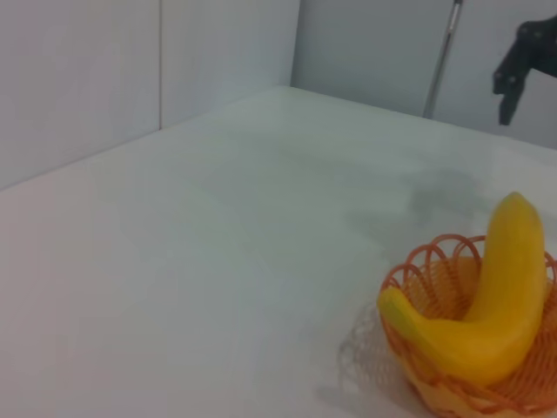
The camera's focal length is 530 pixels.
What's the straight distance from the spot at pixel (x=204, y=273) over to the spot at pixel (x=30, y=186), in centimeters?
22.6 centimeters.
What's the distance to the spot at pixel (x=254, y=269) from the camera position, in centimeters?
44.4 centimeters.
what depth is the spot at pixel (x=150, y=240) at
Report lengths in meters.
0.467 meters.
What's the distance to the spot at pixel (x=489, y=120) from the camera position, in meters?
0.901 meters.
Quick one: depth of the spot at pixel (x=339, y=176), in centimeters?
64.6 centimeters.
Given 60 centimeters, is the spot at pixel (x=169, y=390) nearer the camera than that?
Yes.
